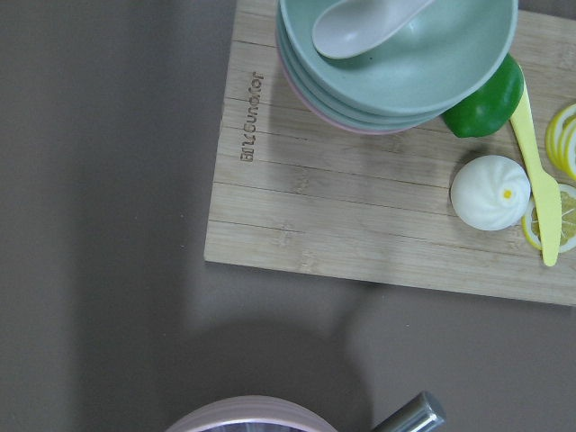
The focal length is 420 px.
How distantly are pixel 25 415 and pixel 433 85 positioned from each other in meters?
0.41

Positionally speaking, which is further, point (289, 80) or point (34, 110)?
point (34, 110)

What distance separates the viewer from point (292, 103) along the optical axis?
33.1 cm

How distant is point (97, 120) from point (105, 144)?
0.02 metres

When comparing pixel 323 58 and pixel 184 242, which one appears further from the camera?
pixel 184 242

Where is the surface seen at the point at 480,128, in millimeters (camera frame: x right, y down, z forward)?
(140, -63, 305)

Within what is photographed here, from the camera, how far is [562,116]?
342 millimetres

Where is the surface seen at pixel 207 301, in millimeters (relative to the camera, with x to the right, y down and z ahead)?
(-69, 74, 352)

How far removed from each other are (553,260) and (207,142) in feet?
1.01

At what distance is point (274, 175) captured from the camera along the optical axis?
33.4 cm

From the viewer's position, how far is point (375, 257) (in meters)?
0.34

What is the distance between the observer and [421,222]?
34.5 centimetres

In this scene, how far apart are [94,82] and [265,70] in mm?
140

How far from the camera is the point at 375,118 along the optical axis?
23.9cm

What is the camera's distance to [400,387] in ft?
1.21

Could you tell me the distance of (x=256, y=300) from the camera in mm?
355

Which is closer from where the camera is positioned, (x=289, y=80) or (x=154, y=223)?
(x=289, y=80)

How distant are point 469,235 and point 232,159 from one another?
20.6cm

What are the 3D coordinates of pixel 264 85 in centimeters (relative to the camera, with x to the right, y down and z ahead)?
(-2.0, -10.2, 32.9)

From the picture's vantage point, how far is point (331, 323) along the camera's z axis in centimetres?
36.1

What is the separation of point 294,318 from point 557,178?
0.25 metres
